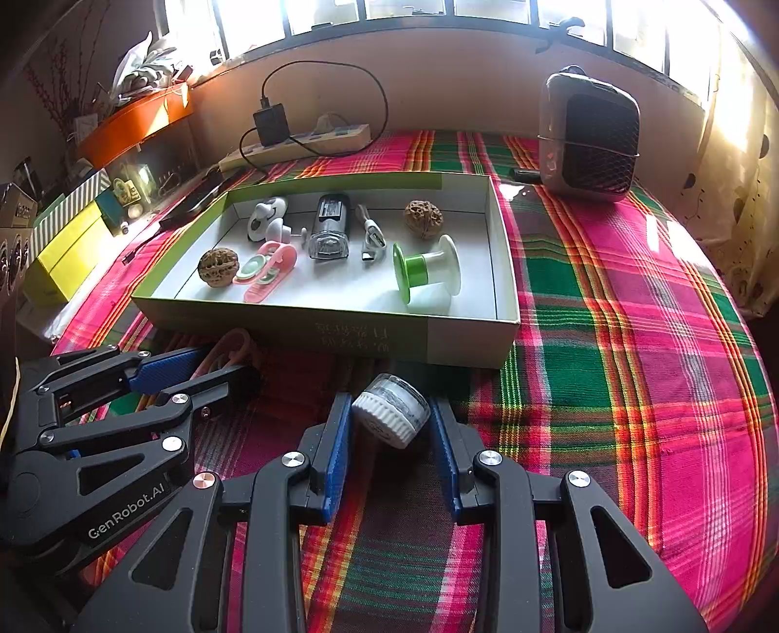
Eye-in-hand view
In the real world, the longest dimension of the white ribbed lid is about 0.025 metres.
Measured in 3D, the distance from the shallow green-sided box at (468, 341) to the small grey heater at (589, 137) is 0.242 metres.
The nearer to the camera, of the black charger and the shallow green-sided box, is the shallow green-sided box.
